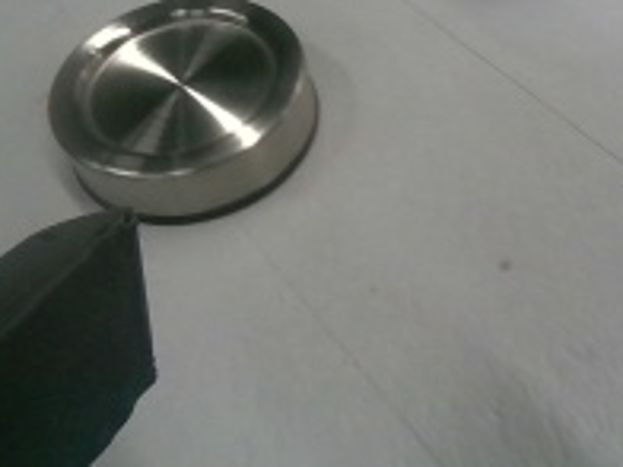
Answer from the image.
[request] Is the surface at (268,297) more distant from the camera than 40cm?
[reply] No.
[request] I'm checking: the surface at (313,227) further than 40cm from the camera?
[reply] No.
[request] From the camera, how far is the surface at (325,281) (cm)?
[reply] 17.9
